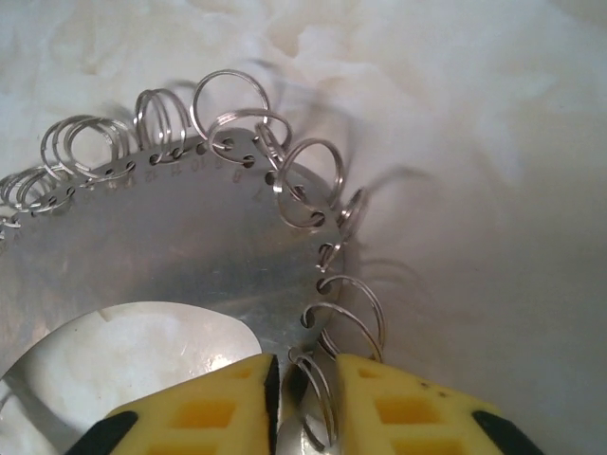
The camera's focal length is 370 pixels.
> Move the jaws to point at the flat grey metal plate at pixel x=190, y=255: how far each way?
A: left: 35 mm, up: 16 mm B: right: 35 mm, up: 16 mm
A
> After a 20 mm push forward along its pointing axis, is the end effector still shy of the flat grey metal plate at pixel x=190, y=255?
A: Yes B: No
A
